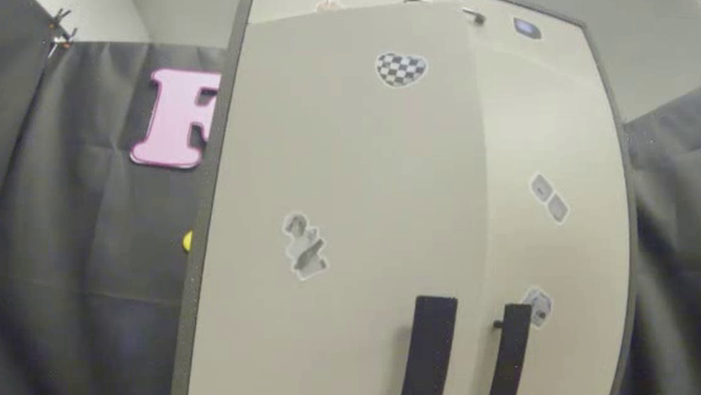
The estimated depth of the tall pale cabinet at [403, 303] from the camera is 13.1in.
Depth comparison of point [56, 147] and point [114, 17]: the farther is point [114, 17].
In the comparison between point [585, 133] and point [167, 119], the closer to the camera is point [585, 133].
A straight line from the tall pale cabinet at [403, 303] to point [585, 133] would be 14.0in long.
